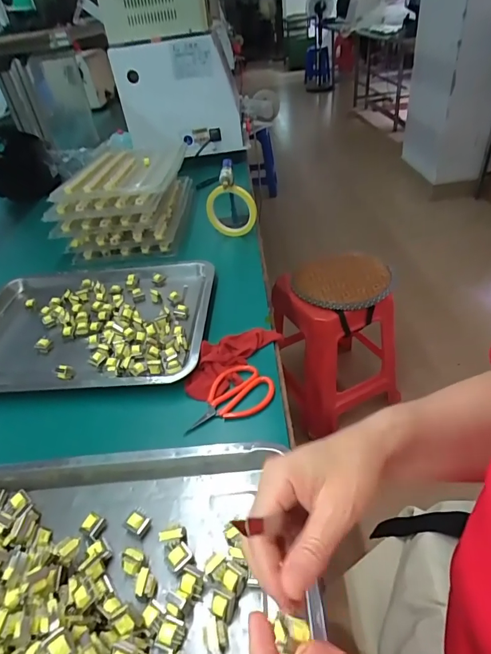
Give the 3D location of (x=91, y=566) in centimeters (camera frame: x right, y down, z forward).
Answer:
(-12.5, 19.4, 32.8)

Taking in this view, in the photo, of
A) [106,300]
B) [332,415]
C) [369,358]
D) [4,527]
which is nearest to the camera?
[4,527]

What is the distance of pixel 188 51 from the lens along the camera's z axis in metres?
0.961

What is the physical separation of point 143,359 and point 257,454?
223mm

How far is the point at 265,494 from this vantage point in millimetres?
262

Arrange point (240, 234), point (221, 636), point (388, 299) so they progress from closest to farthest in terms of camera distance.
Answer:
point (221, 636), point (240, 234), point (388, 299)

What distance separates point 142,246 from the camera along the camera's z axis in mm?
772

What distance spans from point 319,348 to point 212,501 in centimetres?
75.8

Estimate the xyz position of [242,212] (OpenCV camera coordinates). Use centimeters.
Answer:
(-0.7, -23.9, 85.0)

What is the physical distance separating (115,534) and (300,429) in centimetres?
94.7

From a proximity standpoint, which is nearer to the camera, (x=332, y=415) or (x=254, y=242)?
(x=254, y=242)

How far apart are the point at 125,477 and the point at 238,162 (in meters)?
0.943

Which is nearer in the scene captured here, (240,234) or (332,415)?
(240,234)

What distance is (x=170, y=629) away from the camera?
30.0cm

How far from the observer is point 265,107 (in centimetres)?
132.2

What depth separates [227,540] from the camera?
34.2 cm

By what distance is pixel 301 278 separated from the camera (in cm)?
111.3

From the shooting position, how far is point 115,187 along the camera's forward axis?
70.1 centimetres

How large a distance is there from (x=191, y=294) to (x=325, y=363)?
0.554m

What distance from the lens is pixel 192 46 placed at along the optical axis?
956 mm

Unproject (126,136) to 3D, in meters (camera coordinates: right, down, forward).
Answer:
(-0.330, -0.530, 1.128)

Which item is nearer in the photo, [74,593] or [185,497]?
[74,593]

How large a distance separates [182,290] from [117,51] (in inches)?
26.83
